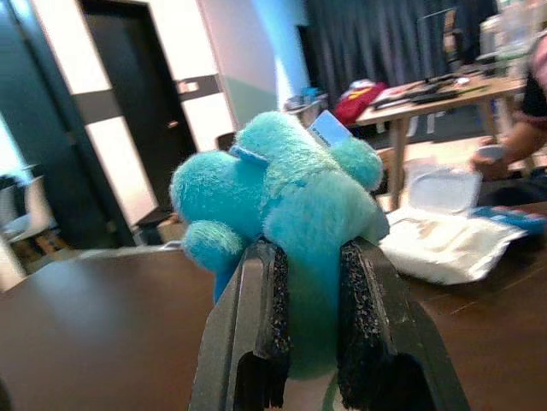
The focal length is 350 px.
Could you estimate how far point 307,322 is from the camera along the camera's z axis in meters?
0.09

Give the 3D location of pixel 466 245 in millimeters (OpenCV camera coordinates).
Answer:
(191, 44, 343)

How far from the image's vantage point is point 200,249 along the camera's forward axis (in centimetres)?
10.1

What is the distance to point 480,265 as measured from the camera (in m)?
0.33

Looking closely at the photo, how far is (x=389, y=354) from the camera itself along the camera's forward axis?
65mm

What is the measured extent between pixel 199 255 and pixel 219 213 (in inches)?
0.57

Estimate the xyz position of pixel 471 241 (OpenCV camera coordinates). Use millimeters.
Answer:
(196, 40, 343)

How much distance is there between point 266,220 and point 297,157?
0.02m

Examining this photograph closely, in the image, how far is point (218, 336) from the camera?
0.07 meters

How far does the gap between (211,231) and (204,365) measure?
0.146 ft

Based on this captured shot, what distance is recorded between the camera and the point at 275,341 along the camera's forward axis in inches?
2.62

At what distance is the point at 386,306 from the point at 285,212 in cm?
3.3

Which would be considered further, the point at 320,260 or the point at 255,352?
the point at 320,260

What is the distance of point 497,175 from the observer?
902 millimetres

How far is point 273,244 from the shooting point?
0.09 meters

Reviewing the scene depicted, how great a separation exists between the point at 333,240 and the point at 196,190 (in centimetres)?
4.8

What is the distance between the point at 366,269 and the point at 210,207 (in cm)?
5.2

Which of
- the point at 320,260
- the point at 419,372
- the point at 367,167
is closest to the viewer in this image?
the point at 419,372

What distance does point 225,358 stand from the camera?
2.48 inches

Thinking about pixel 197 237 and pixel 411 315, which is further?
pixel 197 237

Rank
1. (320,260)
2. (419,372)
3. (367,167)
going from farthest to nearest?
(367,167) → (320,260) → (419,372)

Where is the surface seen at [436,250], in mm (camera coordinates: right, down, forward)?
(167, 51, 355)

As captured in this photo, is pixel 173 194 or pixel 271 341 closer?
pixel 271 341
